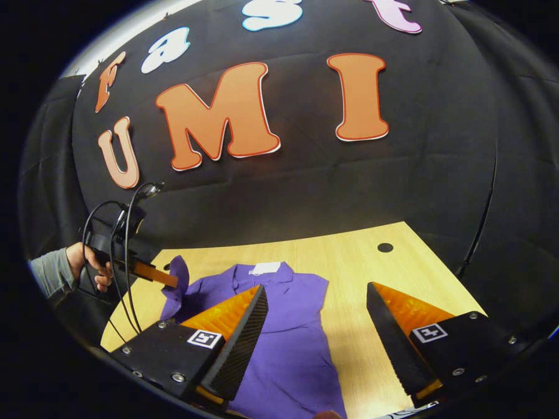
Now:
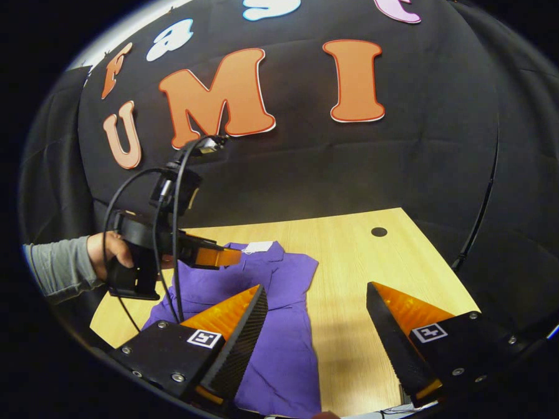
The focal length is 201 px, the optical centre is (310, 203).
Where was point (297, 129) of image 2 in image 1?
[302, 149]
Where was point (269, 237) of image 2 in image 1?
[276, 258]
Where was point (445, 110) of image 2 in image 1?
[446, 123]
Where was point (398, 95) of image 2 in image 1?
[401, 111]
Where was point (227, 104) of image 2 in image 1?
[229, 123]
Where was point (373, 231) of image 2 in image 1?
[379, 247]
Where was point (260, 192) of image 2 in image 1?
[265, 212]
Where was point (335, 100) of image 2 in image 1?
[340, 118]
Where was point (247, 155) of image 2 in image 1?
[252, 176]
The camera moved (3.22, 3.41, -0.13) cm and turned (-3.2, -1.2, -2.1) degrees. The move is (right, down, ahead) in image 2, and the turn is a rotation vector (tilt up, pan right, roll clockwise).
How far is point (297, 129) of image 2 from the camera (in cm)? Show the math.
Match in image 1: (302, 149)
Lens distortion: too large to triangulate
Estimated depth ≈ 52.5 cm
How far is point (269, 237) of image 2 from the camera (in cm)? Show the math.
Match in image 1: (276, 258)
Lens distortion: too large to triangulate
Estimated depth ≈ 67.3 cm
